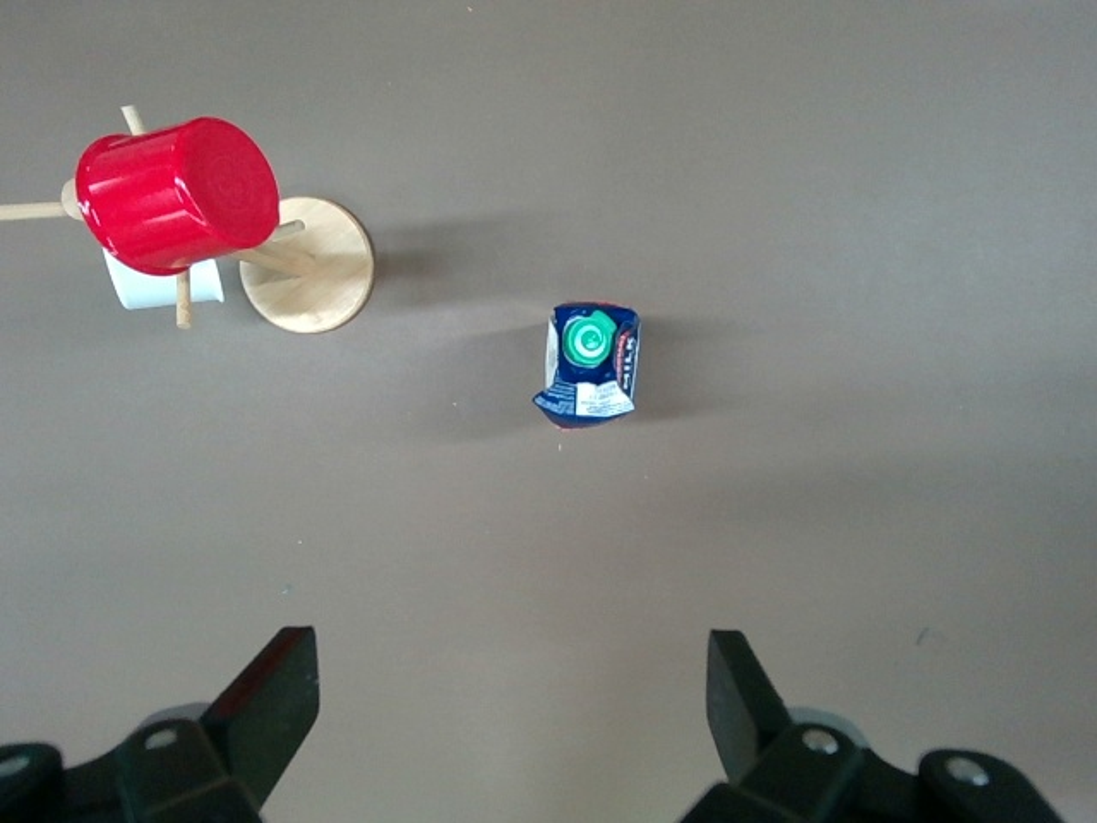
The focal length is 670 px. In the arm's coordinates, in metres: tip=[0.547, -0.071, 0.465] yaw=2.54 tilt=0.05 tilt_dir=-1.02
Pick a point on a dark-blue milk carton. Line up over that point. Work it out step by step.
Dark-blue milk carton: pixel (592, 350)
Going straight down, the gripper lands at: (565, 450)
Gap right in the image ≈ 0.024 m
Gap up in the image ≈ 0.087 m
Image right, in the arm's axes = (cos(yaw), sin(yaw)) = (cos(2.54), sin(2.54)) = (-0.824, 0.566)
Image up, in the arm's axes = (-sin(yaw), cos(yaw)) = (-0.566, -0.824)
Move = gap right * image right + gap up * image up = 0.024 * (-0.824, 0.566) + 0.087 * (-0.566, -0.824) = (-0.069, -0.058) m
New position = tip + move = (0.547, -0.071) + (-0.069, -0.058) = (0.478, -0.129) m
Length of the move = sqrt((-0.069)^2 + (-0.058)^2) = 0.090 m
Lined up before moving (within 0.02 m)? 0.090 >= 0.02, so no
